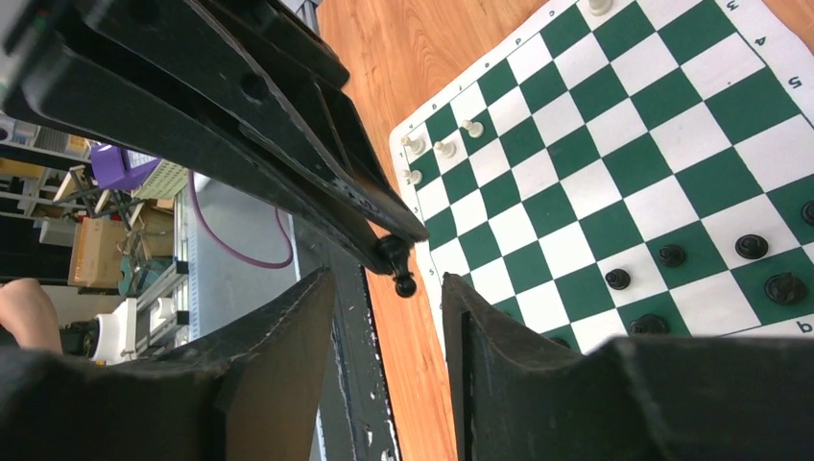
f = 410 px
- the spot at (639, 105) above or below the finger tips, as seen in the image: above
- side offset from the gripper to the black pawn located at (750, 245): right: 9 in
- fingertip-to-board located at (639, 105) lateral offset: right: 7 in
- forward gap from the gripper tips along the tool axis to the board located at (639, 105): 8 in
